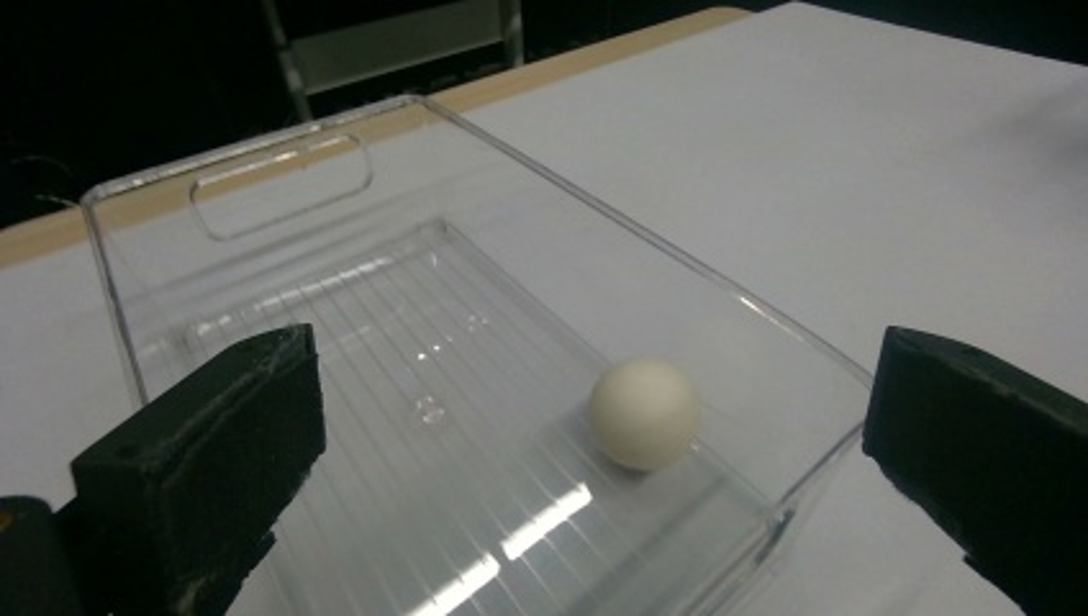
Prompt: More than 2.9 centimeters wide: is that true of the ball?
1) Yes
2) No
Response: 1)

